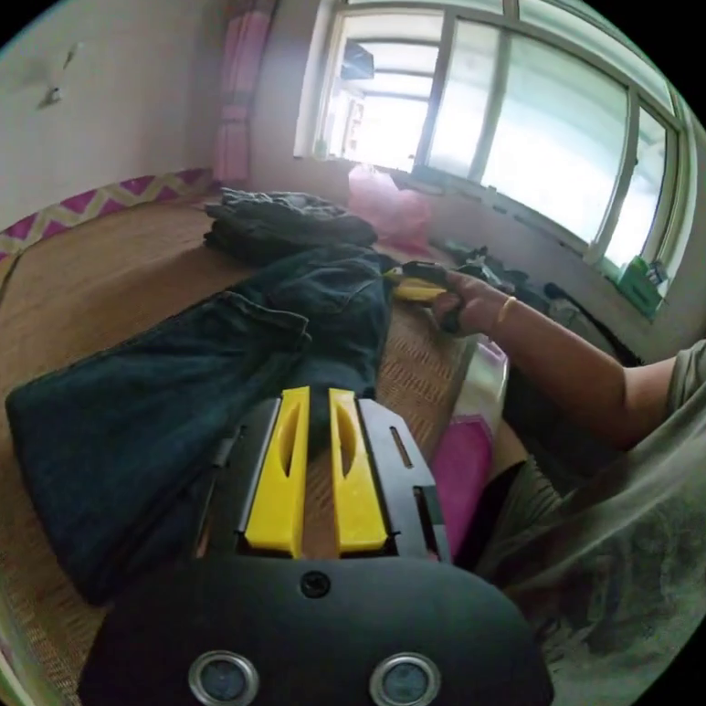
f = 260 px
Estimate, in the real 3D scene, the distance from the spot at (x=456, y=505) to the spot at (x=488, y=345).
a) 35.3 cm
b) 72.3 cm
a) 35.3 cm
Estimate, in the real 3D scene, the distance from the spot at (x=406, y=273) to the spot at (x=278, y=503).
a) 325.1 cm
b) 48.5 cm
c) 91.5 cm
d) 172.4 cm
b) 48.5 cm
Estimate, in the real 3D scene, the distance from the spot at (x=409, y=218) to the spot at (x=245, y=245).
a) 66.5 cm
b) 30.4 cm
a) 66.5 cm
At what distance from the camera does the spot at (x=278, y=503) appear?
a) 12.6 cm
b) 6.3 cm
b) 6.3 cm
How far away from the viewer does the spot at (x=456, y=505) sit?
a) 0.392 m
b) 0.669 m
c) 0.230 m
c) 0.230 m
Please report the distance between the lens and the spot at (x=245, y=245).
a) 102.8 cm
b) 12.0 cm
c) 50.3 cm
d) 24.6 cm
c) 50.3 cm
